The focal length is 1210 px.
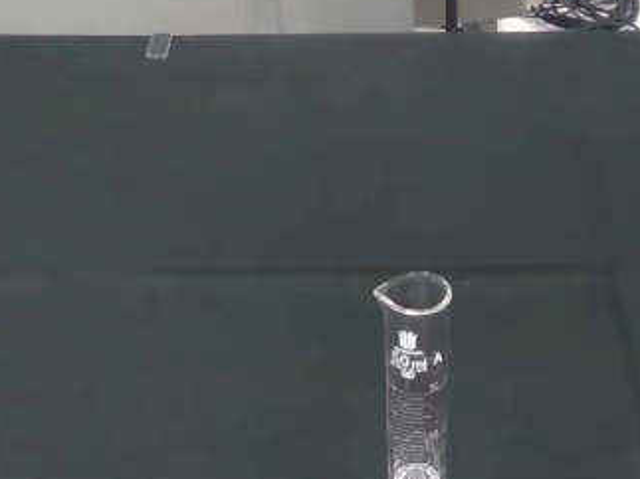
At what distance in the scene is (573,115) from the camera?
952 millimetres

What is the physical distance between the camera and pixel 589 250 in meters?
0.81

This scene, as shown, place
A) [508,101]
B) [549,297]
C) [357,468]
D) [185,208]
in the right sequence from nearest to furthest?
[357,468] → [549,297] → [185,208] → [508,101]

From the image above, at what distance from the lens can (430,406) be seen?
1.625ft

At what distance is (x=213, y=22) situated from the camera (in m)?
1.95

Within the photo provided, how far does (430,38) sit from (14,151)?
36.3cm

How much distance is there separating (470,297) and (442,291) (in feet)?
1.01

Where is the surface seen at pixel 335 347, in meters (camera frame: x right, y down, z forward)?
(0.009, 0.067, 0.745)

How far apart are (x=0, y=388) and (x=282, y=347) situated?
165 mm

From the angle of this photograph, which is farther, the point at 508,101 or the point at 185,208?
the point at 508,101

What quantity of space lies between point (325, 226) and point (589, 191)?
193mm

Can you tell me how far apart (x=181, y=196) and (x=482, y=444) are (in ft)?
1.05

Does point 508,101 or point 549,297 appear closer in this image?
point 549,297

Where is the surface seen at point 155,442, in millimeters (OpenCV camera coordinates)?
(-92, 115, 688)

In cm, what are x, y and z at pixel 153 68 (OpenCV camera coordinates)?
(-13.6, -14.1, 103.5)

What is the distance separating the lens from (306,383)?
0.72 m

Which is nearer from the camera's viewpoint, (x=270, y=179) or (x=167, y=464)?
(x=167, y=464)

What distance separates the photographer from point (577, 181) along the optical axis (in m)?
0.88

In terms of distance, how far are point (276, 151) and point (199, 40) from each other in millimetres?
194

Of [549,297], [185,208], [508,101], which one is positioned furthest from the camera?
[508,101]

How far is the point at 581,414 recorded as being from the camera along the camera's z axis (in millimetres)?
687

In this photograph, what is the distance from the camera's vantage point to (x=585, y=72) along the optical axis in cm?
100.6

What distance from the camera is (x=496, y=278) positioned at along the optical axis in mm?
792
